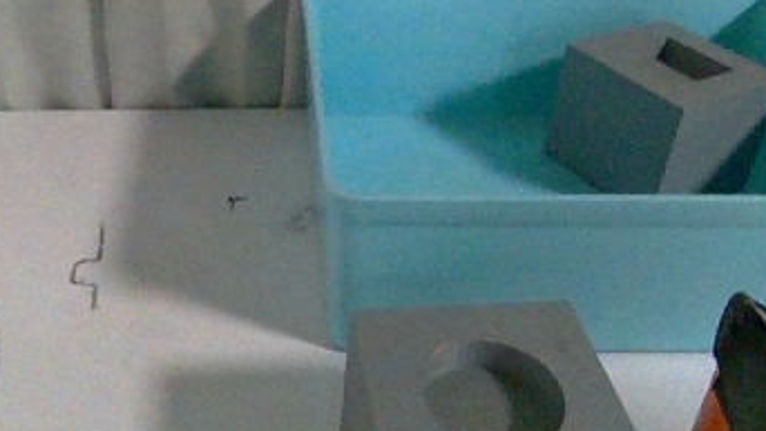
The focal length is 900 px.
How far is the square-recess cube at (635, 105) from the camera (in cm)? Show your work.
Actual size ≈ 12.1 cm
Edge pixels: (561, 77), (754, 152)
Size in the image = sqrt((754 - 561)^2 + (152 - 77)^2) = 207 px
Depth = focal length * actual size / size in the image = 900 * 12.1 / 207 = 52.6 cm
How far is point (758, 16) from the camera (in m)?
0.58
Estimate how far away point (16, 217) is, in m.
0.53
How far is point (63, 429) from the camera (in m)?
0.40
